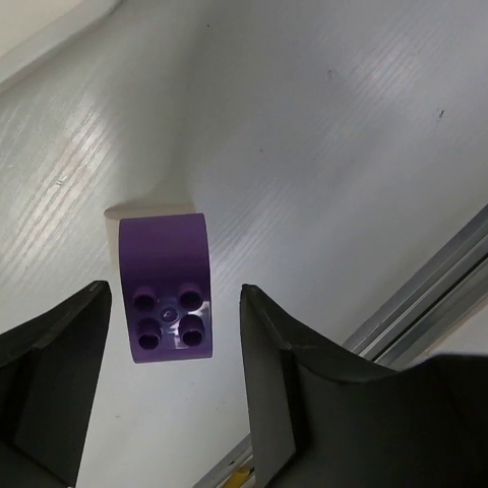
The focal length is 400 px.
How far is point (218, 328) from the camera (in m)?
0.242
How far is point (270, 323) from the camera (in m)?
0.102
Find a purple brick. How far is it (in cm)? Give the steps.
Pixel: (162, 249)
Edges: (160, 217), (172, 360)
Span in the image = √((172 − 160)² + (360 − 217)²) = 144 px
Real span ≈ 5.4 cm
Distance = focal length × real span ÷ span in the image = 400 × 5.4 ÷ 144 = 15.0 cm
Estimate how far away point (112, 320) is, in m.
0.235
